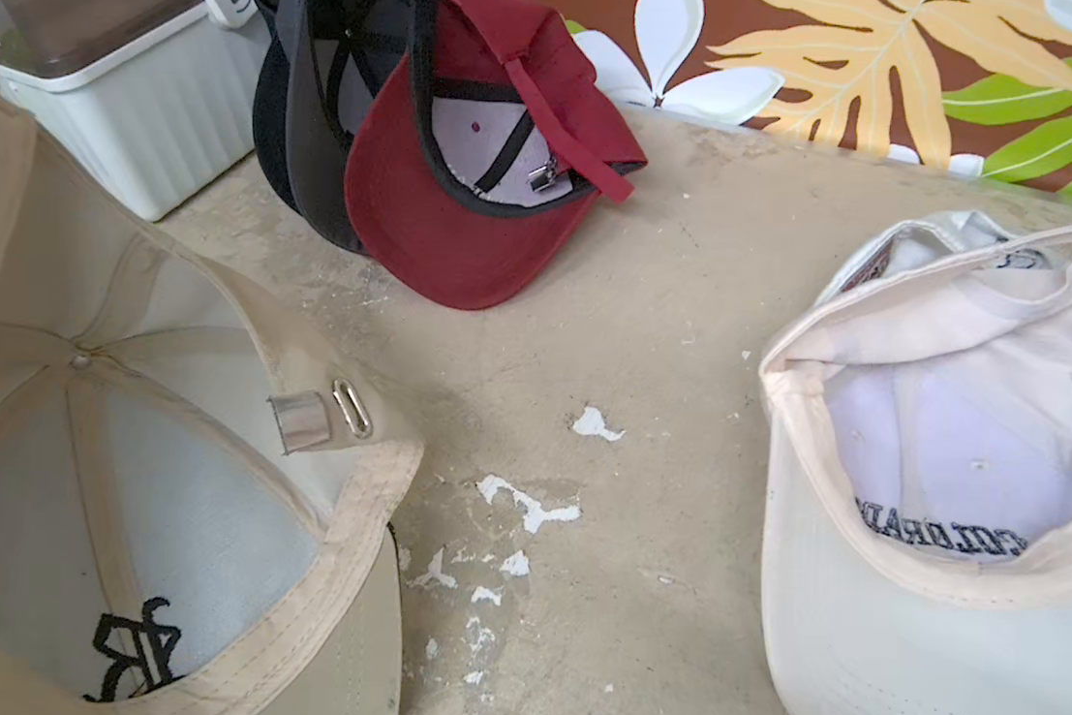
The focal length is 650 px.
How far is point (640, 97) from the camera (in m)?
0.652
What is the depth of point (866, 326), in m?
0.336
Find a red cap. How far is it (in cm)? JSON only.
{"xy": [490, 144], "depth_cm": 56.9}
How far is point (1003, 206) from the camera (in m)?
0.472
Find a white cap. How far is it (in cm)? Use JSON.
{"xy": [1026, 403], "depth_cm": 34.3}
